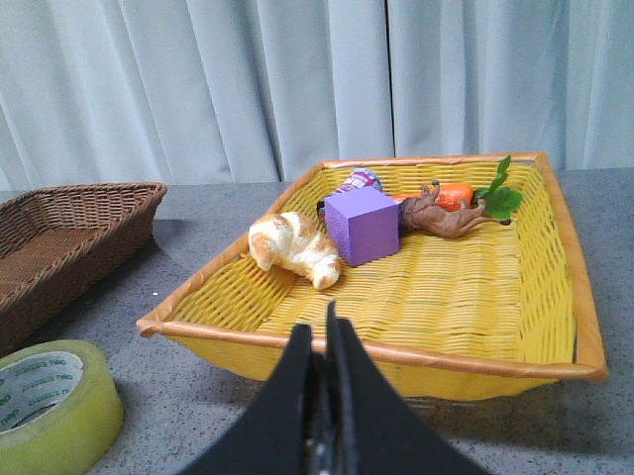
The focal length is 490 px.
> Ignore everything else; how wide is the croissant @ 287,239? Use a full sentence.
The real-world width of the croissant @ 287,239 is close to 5.6 cm.
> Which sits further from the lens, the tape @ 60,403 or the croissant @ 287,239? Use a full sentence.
Between the tape @ 60,403 and the croissant @ 287,239, the one that lies farther from the camera is the croissant.
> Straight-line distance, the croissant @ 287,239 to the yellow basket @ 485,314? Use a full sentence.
The actual distance between the croissant @ 287,239 and the yellow basket @ 485,314 is close to 18.8 cm.
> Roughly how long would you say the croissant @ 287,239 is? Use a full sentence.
The longest visible dimension of the croissant @ 287,239 is 9.3 cm.
